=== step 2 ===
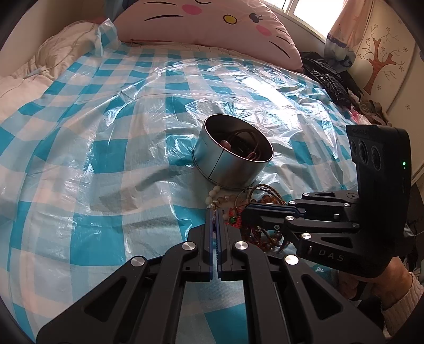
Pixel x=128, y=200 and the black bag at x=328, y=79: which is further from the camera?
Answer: the black bag at x=328, y=79
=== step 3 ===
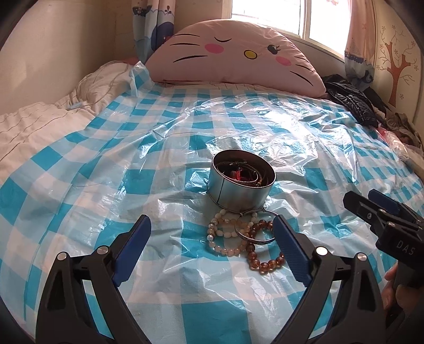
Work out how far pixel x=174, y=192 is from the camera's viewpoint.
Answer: 23.9 cm
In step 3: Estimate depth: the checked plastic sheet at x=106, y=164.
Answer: 24.5 cm
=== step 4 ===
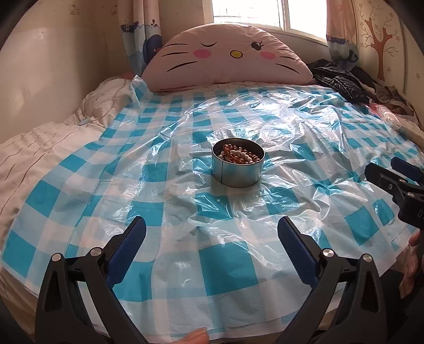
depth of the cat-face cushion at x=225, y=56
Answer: 76.2 cm
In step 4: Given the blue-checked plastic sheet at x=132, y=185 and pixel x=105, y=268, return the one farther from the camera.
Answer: the blue-checked plastic sheet at x=132, y=185
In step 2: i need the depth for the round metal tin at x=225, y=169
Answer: 18.3 cm
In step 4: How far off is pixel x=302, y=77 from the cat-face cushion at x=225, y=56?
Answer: 50.6 cm
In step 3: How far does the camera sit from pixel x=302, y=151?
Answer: 34.0 cm
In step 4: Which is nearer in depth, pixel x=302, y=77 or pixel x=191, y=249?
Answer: pixel x=191, y=249
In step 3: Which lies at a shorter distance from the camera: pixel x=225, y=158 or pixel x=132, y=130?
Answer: pixel x=225, y=158
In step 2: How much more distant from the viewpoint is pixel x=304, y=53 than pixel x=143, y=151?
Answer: 62.1 cm
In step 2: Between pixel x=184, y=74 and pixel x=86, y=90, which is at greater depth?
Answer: pixel x=184, y=74
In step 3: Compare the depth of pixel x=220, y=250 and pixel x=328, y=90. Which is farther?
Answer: pixel x=328, y=90
